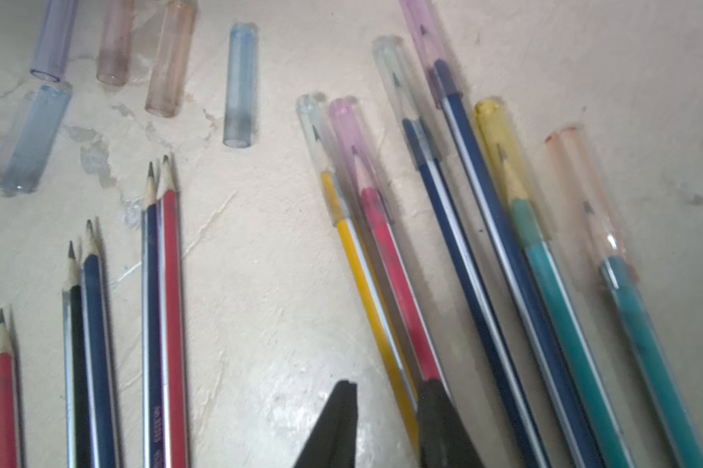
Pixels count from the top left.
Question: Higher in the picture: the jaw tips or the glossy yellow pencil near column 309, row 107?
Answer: The glossy yellow pencil near column 309, row 107.

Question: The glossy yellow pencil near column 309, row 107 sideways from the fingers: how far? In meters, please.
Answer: 0.03 meters to the left.

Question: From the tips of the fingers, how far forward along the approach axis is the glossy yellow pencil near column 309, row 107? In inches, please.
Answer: 3 inches.

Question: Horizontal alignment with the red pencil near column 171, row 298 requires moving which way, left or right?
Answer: Left.

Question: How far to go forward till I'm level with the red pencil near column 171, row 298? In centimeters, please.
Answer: 4 centimeters.

